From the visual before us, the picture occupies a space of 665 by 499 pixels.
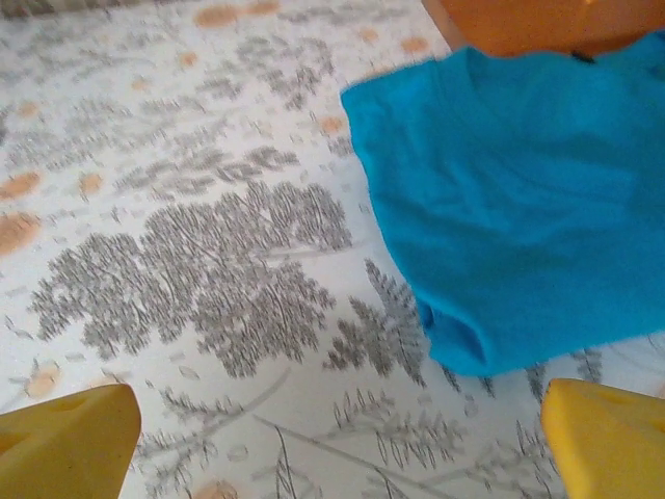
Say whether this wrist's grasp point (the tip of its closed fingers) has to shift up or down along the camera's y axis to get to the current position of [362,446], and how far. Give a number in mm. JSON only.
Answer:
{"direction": "down", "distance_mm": 35}

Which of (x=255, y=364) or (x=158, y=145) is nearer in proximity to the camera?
(x=255, y=364)

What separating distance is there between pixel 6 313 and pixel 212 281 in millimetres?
98

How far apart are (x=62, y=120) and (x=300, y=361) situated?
244 mm

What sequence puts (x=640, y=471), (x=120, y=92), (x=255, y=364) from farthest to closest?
1. (x=120, y=92)
2. (x=255, y=364)
3. (x=640, y=471)

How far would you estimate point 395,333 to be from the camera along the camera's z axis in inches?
6.64

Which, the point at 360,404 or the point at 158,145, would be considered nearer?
the point at 360,404

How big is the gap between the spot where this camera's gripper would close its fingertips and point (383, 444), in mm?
64

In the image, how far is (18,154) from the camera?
256 millimetres

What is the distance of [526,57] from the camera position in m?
0.219

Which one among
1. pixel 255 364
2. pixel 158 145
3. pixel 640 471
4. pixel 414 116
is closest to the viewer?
pixel 640 471

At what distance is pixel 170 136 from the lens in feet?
0.835

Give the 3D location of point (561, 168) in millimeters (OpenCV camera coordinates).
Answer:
(91, -32, 162)

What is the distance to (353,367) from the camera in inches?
6.37

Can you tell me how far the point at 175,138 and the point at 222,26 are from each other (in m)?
0.140

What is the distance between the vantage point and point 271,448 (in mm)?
147

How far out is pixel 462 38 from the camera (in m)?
0.273

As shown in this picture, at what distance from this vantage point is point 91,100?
0.936 feet

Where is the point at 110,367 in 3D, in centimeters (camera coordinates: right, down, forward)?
(-9.5, 5.0, 16.9)

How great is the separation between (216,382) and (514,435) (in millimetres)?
114

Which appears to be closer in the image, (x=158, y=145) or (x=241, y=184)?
(x=241, y=184)

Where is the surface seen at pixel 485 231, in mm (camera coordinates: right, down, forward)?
(60, -7, 161)

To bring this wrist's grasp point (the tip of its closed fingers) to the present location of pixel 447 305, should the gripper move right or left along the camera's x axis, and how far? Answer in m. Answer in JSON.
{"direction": "right", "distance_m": 0.038}

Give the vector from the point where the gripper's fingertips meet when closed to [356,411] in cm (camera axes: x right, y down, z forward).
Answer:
(0.7, 2.5, 5.9)

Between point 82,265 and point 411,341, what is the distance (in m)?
0.164

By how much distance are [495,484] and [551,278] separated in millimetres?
73

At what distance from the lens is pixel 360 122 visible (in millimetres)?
197
